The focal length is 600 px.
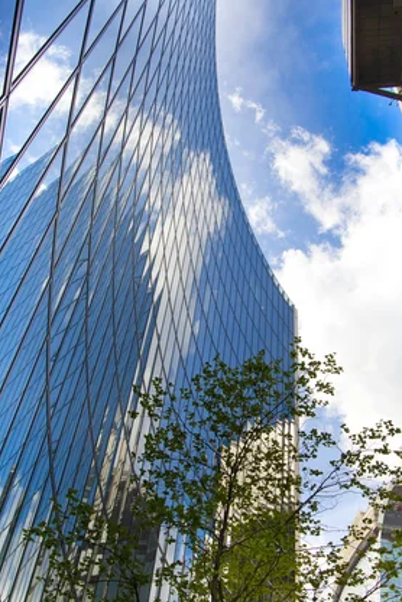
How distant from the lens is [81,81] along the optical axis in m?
20.3

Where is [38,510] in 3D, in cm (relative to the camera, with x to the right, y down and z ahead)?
(-554, 715, 2018)

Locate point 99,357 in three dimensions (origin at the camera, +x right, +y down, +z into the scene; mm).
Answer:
(-4482, 2499, 26336)

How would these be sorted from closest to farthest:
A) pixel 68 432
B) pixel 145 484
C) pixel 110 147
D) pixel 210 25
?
pixel 145 484 < pixel 68 432 < pixel 110 147 < pixel 210 25

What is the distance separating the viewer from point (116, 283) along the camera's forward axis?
29.0 meters

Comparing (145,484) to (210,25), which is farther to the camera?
(210,25)

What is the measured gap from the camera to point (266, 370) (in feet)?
45.6

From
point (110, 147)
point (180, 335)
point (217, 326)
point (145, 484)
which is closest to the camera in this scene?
point (145, 484)

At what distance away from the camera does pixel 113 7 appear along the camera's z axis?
23.2 metres

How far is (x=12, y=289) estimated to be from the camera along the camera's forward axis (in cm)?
1918

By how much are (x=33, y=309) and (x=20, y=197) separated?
4.48 metres

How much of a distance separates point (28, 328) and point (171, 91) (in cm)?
2421

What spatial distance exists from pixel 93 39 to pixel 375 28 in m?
29.5

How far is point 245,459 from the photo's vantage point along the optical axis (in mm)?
13958

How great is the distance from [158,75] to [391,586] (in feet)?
104

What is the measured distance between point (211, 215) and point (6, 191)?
113ft

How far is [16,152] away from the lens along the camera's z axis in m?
15.1

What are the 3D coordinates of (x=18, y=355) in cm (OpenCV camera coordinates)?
(-589, 179, 1938)

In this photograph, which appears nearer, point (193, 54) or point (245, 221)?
point (193, 54)

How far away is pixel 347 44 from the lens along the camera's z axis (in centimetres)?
4696

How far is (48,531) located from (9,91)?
9488 mm

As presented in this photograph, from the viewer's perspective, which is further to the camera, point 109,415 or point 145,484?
point 109,415

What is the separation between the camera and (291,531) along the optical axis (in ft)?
43.6
